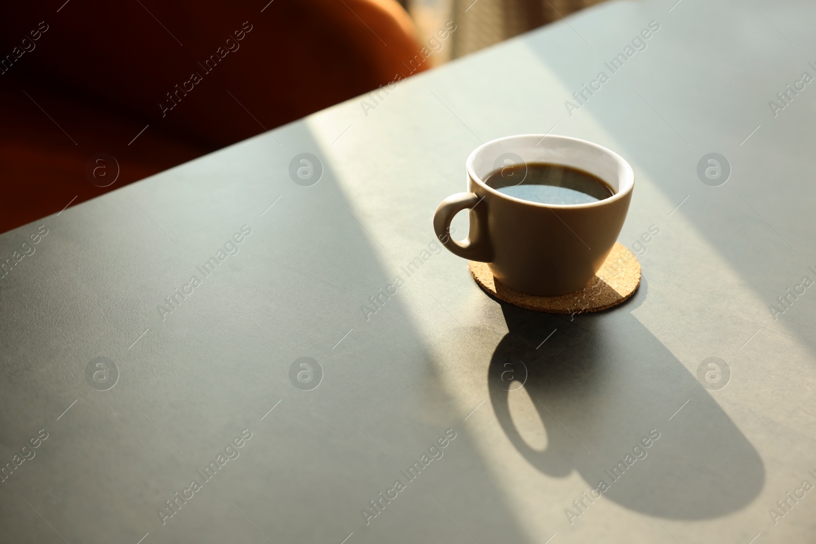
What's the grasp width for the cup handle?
1.1 in.
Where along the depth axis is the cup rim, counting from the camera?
21.6 in.
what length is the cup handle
1.6 in.
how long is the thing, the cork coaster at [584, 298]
3.5 in.
